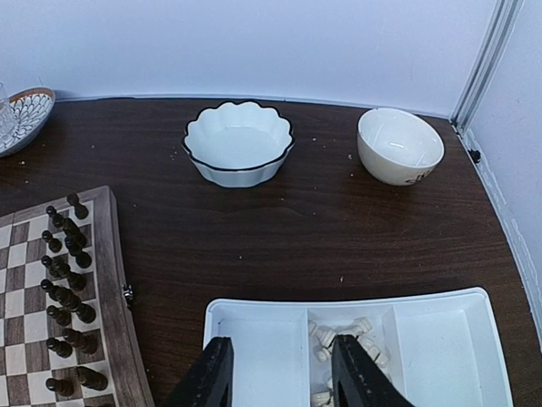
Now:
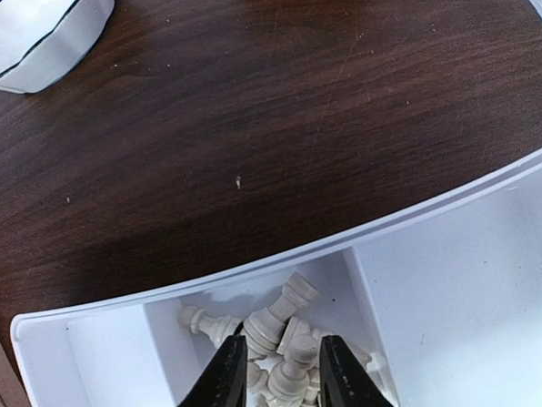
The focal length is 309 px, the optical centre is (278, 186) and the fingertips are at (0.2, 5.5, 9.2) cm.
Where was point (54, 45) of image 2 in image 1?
[258, 173]
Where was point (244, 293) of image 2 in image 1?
[339, 323]
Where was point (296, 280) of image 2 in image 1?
[365, 319]
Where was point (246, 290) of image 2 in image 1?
[340, 322]
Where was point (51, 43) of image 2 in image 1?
[259, 171]
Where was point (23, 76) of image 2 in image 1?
[230, 177]
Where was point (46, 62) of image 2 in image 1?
[248, 178]
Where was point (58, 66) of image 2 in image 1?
[248, 182]
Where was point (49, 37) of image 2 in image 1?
[261, 168]
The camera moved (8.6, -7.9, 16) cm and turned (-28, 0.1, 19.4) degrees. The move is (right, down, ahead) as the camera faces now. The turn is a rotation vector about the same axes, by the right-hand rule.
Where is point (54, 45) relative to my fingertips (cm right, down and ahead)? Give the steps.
In image 1: (258, 173)
Lens distortion: too large to triangulate
Depth by eye ≈ 14.4 cm
Right of the camera ≈ -14.0 cm
Down from the camera ≈ -8.8 cm
From the fingertips = (right, down, depth) − fingertips = (-14.0, -8.8, 14.4) − (0.2, 5.5, 9.2) = (-14.2, -14.3, 5.2) cm
Between the fingers? no
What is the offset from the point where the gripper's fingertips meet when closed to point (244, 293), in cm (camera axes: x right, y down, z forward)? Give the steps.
In image 1: (339, 323)
Lens distortion: too large to triangulate
Depth by eye ≈ 12.6 cm
Right of the camera ≈ -1.4 cm
Down from the camera ≈ 4.6 cm
From the fingertips = (right, down, depth) − fingertips = (-1.4, 4.6, 12.6) − (0.2, 5.5, 9.2) = (-1.6, -0.9, 3.4) cm
Between the fingers? no
